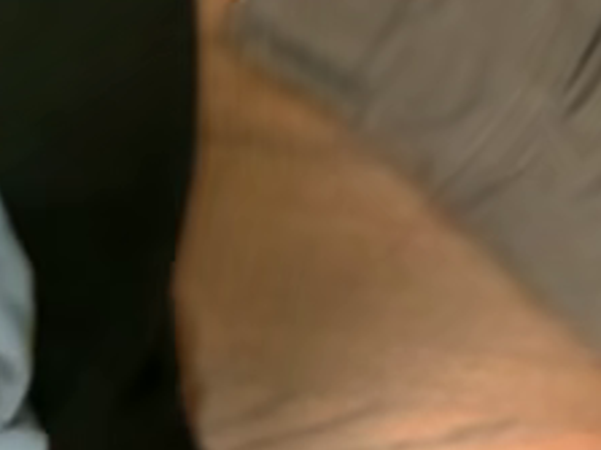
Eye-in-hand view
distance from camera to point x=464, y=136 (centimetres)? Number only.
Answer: 29
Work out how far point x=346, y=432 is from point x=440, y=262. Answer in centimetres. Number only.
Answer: 7
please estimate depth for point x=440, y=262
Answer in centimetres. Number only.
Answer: 30
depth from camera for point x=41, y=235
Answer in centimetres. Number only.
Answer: 30
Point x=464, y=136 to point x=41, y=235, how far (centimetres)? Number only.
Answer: 14
